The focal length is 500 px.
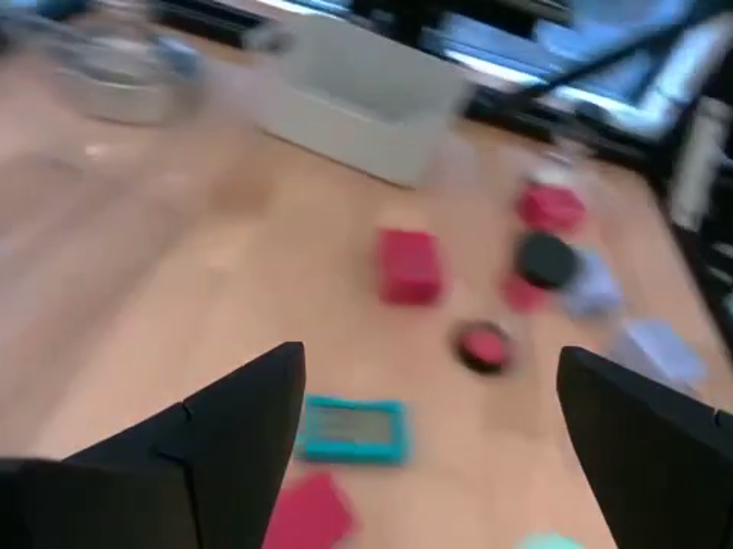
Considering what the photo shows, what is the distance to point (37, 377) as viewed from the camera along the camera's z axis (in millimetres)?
273

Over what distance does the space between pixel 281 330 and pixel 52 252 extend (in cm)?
16.2

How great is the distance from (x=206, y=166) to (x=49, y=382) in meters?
0.227

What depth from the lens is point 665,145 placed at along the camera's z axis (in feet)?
2.005

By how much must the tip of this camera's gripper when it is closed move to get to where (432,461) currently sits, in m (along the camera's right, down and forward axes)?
(0.026, 0.091, 0.181)

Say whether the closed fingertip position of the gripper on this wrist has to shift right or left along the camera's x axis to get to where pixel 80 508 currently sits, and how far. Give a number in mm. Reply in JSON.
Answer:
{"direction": "left", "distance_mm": 38}

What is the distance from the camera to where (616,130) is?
0.637 m

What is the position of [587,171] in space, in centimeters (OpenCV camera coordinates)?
(27.7, -13.0, 61.1)

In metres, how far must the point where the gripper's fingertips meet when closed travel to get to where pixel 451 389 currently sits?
0.231

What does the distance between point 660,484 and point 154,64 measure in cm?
50.3

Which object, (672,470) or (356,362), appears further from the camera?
(356,362)

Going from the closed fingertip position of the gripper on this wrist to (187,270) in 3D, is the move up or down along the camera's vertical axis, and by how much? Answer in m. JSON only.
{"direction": "up", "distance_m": 0.023}

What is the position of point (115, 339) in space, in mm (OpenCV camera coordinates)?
(-150, 39, 300)

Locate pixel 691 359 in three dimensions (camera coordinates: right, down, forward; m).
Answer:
(0.248, 0.065, 0.365)

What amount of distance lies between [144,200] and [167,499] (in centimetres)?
37.6

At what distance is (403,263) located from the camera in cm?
36.8

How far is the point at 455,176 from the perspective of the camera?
0.526 meters

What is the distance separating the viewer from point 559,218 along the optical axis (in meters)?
0.473

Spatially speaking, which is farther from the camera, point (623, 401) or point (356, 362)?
point (356, 362)

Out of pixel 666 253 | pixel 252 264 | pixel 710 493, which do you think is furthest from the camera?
pixel 666 253

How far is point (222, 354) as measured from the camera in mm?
309

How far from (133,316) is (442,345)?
0.676 ft

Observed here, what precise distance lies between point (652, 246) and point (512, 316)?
239 mm

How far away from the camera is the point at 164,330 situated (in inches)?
12.29

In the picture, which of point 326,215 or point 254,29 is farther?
point 254,29

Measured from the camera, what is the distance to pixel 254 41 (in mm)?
454

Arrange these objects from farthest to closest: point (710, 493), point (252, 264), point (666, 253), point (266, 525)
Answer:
point (666, 253) > point (252, 264) > point (266, 525) > point (710, 493)
